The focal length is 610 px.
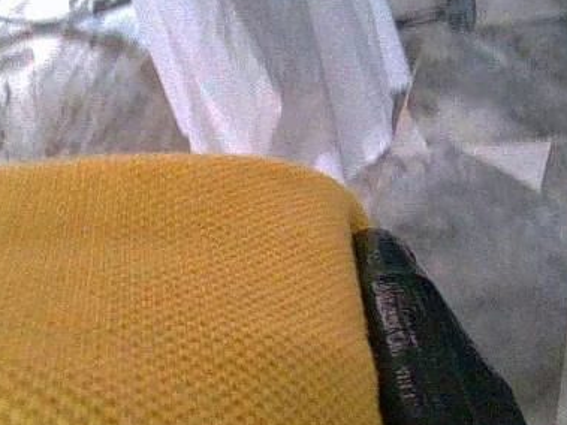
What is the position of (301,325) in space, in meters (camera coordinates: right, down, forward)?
(0.002, 0.011, 0.060)

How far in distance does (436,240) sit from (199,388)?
2.900ft

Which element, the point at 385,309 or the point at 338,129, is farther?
the point at 338,129

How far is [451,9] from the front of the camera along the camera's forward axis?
1.143m

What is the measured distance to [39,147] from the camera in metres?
1.276

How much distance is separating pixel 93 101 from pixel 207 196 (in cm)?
133.7

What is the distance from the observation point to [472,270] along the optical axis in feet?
2.841

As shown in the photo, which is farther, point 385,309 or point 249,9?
point 249,9

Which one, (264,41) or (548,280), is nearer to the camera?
(264,41)

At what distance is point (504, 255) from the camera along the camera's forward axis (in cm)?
86.9

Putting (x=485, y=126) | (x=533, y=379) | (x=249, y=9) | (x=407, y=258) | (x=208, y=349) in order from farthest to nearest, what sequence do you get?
(x=485, y=126) > (x=533, y=379) > (x=249, y=9) > (x=407, y=258) > (x=208, y=349)

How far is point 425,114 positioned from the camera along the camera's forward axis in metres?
1.055

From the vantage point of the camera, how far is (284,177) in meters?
0.080

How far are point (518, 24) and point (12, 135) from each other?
1.053m

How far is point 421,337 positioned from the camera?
0.063m

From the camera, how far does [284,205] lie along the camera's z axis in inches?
2.97

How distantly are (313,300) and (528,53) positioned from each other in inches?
44.50

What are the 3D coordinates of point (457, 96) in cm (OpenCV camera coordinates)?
(29.8, -19.8, 105.8)

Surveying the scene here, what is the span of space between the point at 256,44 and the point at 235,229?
0.564 m

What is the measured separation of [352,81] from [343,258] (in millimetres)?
741

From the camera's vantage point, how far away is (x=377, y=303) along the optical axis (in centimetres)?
6.7

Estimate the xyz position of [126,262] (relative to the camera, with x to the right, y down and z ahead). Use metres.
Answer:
(-0.017, 0.005, 0.064)

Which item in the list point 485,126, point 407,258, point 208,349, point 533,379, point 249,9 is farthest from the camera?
point 485,126
